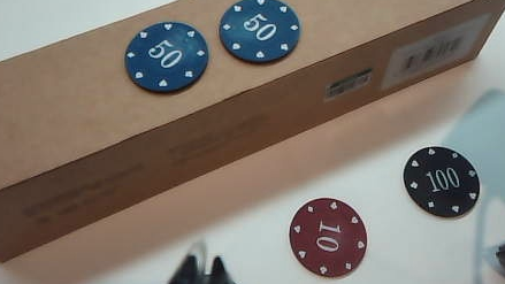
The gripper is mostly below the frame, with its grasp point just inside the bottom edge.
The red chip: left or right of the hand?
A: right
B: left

A

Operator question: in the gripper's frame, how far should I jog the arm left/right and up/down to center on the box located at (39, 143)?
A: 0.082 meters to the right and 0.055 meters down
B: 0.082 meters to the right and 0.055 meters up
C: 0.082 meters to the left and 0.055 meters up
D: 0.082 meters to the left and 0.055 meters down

D

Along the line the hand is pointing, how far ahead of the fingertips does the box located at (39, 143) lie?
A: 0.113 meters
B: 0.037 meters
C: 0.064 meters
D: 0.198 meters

A

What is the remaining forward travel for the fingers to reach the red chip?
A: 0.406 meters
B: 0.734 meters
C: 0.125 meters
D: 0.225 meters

C

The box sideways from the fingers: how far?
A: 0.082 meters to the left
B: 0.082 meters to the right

A

